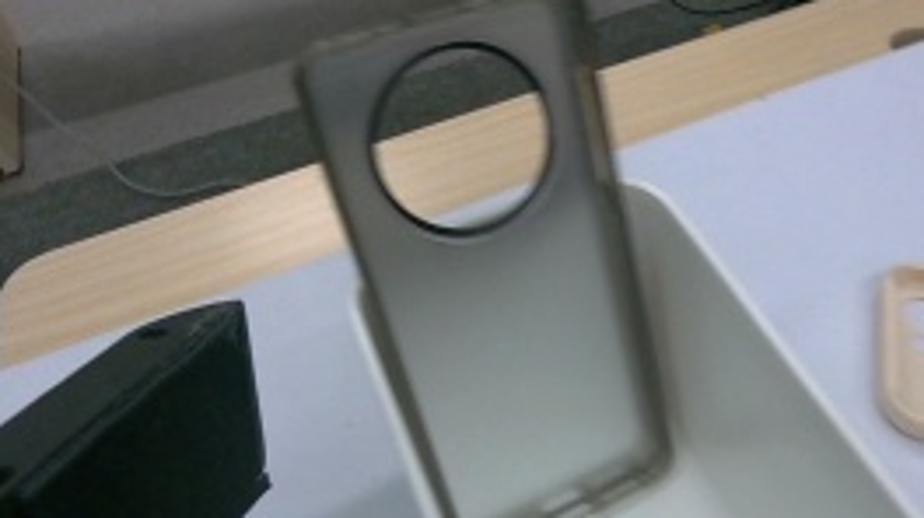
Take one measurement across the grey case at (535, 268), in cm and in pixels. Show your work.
Physical span: about 8.0 cm
Endpoints: (368, 315), (627, 243)
Apparent span = sqrt((627 - 368)^2 + (315 - 243)^2) = 269 px
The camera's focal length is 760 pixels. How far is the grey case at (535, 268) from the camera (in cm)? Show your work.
Depth = focal length * physical span / apparent span = 760 * 8.0 / 269 = 22.6 cm
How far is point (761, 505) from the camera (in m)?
0.224
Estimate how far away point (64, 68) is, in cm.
177.6
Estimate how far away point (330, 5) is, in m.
1.927
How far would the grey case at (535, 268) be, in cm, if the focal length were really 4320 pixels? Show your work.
Depth = focal length * physical span / apparent span = 4320 * 8.0 / 269 = 128.5 cm
